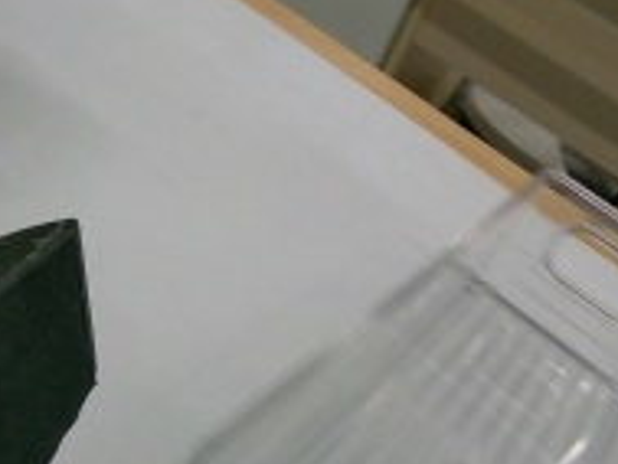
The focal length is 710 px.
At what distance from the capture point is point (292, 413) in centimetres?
25.4

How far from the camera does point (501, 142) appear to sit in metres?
1.894

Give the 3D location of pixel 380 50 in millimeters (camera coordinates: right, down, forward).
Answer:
(167, -416, 1604)

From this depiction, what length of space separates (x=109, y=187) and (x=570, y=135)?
52.03 inches

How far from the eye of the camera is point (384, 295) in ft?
1.074

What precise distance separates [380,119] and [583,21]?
107.0 centimetres

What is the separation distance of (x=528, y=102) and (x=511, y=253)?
1.174 m

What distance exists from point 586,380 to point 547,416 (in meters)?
0.041

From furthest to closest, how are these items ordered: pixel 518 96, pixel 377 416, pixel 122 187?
pixel 518 96 → pixel 122 187 → pixel 377 416

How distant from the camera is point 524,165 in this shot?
1865 millimetres

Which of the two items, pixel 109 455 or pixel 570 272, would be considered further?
pixel 570 272

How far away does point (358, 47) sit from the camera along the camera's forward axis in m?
1.629

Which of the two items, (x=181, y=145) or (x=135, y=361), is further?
(x=181, y=145)

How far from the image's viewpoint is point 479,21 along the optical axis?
1.482 m

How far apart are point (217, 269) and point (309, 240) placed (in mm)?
56

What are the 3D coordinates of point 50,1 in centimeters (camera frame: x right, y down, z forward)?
(-15.2, -13.6, 42.2)

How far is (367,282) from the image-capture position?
12.98 inches

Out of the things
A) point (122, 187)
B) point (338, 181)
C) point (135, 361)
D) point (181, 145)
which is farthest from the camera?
point (338, 181)

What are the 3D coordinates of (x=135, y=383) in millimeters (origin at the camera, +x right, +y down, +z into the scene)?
(-56, 50, 239)

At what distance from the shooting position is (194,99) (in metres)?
0.397

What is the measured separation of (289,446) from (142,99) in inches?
8.31

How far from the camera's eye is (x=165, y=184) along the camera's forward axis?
1.076 ft

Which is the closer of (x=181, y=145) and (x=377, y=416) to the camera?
(x=377, y=416)
